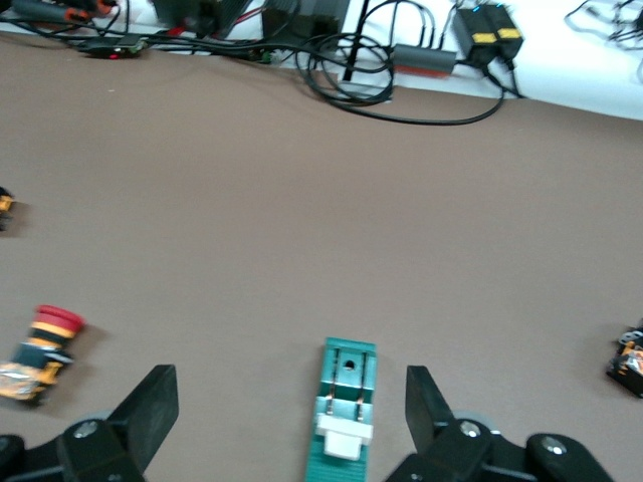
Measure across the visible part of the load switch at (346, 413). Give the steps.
Actual size ≈ 4.4 cm
Opposite edges: (315, 408), (372, 417)
Size in pixels = √((372 - 315)² + (417 - 408)²) = 58 px
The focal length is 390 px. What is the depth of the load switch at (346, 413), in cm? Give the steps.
Distance from the camera = focal length × actual size / size in pixels = 390 × 4.4 / 58 = 29.6 cm
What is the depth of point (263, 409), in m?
0.32
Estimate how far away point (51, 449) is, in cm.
10.3
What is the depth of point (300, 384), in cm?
33.1
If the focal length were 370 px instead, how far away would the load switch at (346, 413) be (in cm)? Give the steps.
Distance from the camera = focal length × actual size / size in pixels = 370 × 4.4 / 58 = 28.1 cm
